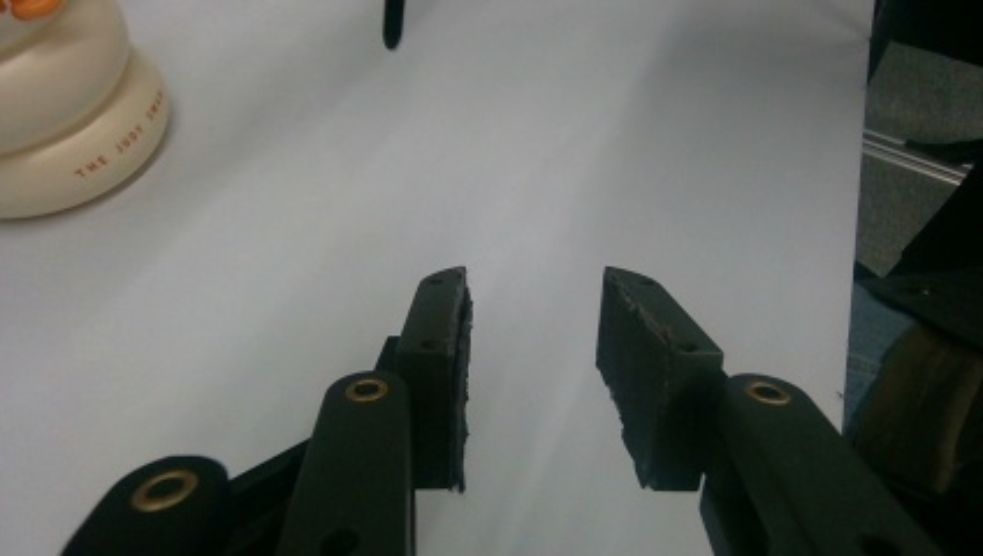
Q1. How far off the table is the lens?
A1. 18.3 centimeters

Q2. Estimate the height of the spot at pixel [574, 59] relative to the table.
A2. 0.0 centimeters

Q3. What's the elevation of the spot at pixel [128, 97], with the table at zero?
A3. 3.1 centimeters

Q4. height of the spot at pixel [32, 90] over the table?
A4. 5.5 centimeters

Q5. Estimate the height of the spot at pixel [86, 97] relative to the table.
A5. 4.4 centimeters

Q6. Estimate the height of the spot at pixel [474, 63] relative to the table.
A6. 0.0 centimeters

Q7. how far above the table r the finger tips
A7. 8.2 centimeters

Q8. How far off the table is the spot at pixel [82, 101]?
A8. 4.3 centimeters

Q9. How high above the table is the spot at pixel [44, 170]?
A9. 2.6 centimeters

